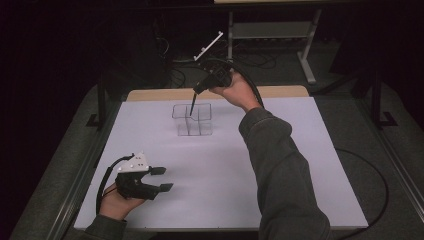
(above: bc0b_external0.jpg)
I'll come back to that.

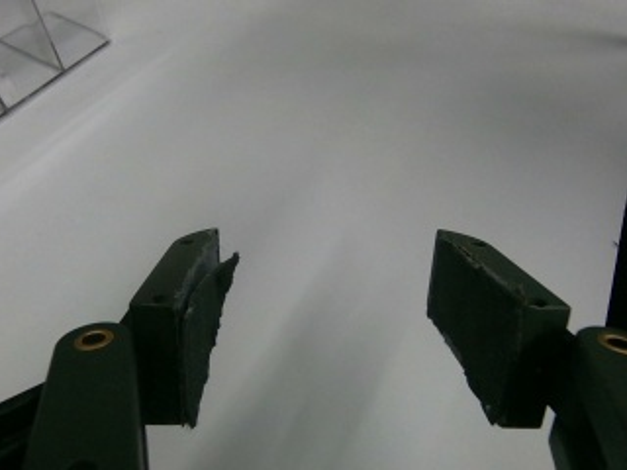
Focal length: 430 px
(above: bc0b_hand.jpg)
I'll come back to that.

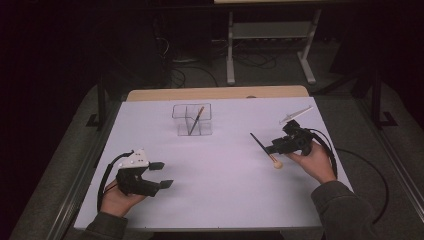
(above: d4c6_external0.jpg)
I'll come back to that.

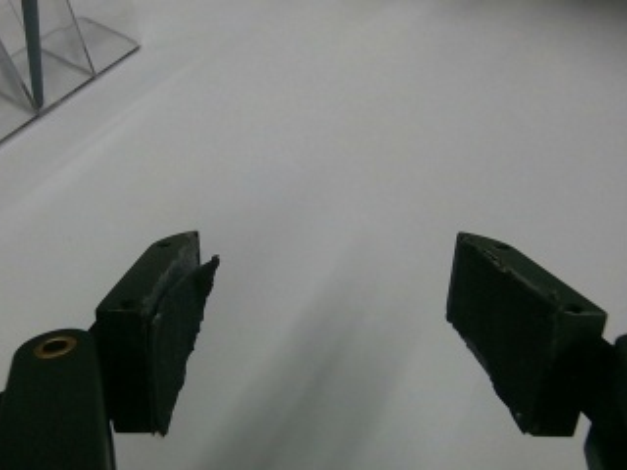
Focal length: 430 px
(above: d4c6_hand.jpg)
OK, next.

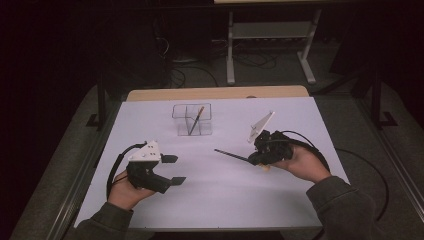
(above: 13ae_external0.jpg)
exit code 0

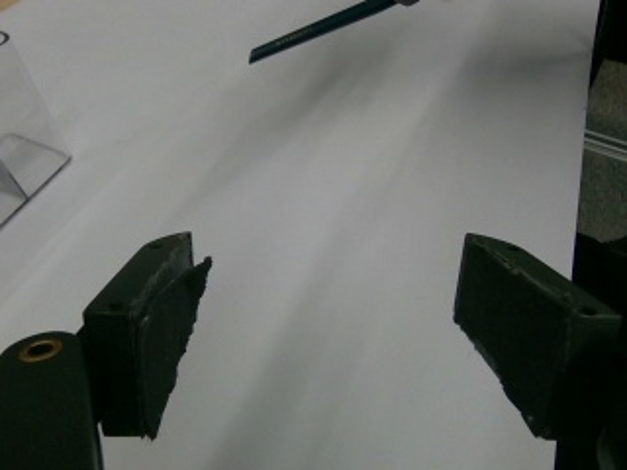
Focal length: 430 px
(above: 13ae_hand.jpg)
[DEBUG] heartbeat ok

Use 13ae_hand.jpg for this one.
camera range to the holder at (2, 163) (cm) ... 22.6
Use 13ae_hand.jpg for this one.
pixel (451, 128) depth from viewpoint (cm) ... 32.0
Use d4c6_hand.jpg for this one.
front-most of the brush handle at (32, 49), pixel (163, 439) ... pixel (163, 439)
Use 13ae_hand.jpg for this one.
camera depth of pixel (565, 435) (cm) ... 7.4
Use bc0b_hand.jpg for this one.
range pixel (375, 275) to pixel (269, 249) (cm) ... 5.0
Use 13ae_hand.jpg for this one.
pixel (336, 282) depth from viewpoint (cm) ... 23.9
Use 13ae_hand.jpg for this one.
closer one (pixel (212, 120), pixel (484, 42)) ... pixel (212, 120)
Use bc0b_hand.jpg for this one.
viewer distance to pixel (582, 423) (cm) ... 6.5
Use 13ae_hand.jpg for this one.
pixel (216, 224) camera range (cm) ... 25.5
